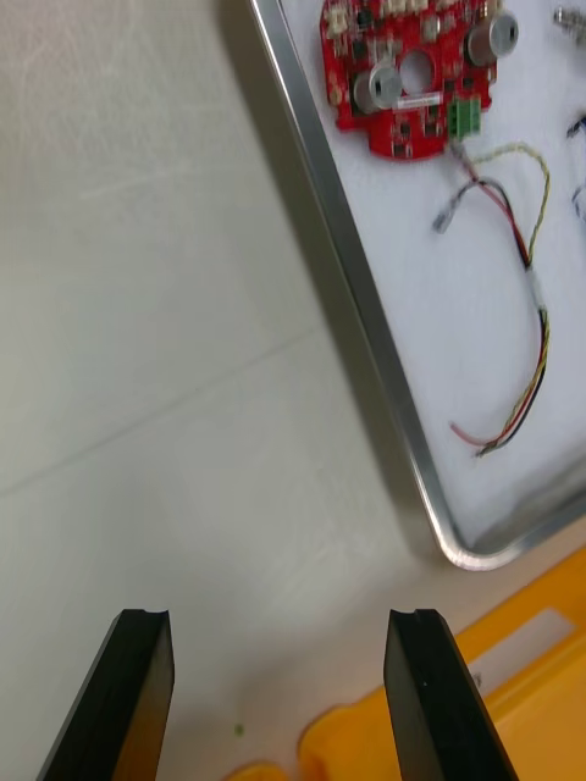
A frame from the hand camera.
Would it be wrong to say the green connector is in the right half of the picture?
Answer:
no
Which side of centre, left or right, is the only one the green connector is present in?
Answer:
right
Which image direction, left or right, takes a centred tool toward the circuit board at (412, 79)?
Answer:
right
